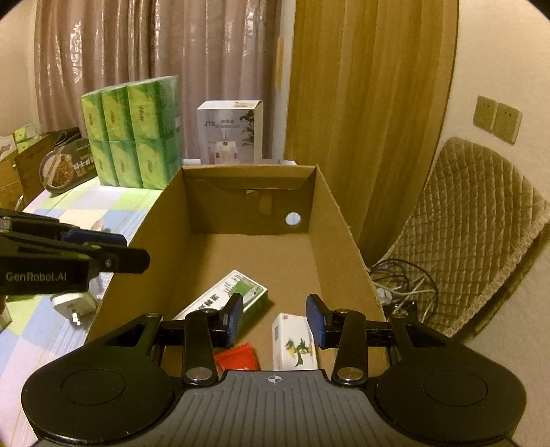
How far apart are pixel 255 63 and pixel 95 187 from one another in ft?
3.542

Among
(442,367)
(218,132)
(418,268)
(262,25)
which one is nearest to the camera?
(442,367)

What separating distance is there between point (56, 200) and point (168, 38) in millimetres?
1179

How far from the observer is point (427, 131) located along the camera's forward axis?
2.168ft

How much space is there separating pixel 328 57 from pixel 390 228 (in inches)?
24.98

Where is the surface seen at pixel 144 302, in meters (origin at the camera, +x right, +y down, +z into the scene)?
(-0.128, 0.063, 0.226)

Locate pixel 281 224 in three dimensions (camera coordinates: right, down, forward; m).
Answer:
(0.012, -0.023, 0.437)

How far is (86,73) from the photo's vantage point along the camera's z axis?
3.533ft

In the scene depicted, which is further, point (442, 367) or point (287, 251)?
point (287, 251)

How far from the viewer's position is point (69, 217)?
468 millimetres

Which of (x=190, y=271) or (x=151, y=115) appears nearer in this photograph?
(x=190, y=271)

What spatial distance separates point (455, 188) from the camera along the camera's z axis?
54.8cm

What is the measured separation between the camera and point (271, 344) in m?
0.287

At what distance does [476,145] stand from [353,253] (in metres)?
0.565

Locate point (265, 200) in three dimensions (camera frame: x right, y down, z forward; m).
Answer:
(-0.013, -0.060, 0.404)

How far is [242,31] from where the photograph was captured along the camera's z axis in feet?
3.493

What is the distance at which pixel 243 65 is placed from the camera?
46.43 inches

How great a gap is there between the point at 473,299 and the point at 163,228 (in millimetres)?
617

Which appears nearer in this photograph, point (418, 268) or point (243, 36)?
point (418, 268)

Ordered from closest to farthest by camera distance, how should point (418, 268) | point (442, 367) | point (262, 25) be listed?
point (442, 367), point (418, 268), point (262, 25)

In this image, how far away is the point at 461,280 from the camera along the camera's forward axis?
0.493 metres

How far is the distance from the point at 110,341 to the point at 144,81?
22.09 inches

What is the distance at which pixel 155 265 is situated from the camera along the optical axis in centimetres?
27.4
